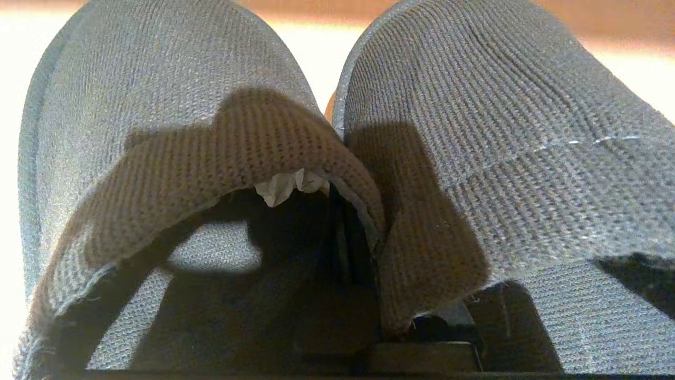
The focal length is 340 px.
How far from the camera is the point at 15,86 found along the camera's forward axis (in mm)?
220

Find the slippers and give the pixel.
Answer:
[337,159]
